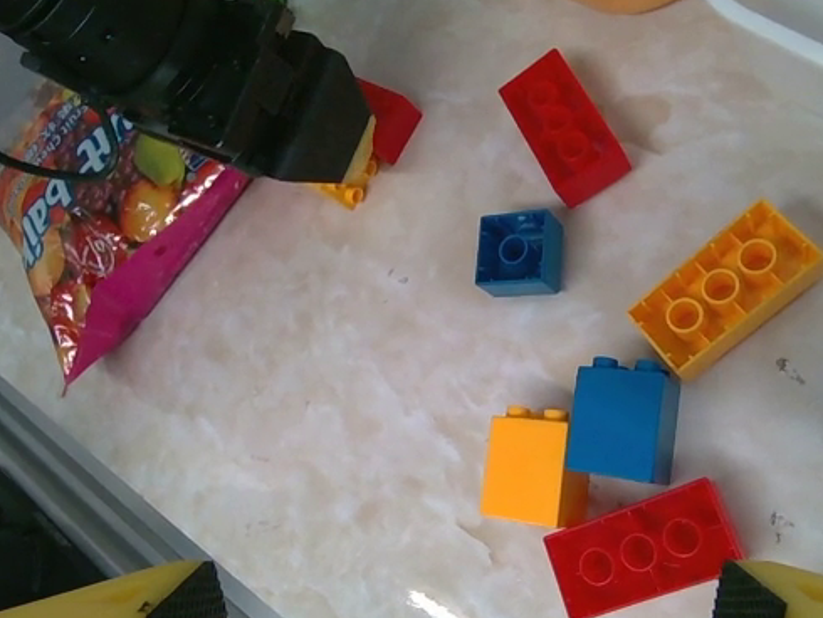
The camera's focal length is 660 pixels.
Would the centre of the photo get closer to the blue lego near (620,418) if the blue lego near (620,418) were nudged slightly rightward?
no

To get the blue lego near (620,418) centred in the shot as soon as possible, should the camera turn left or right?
right

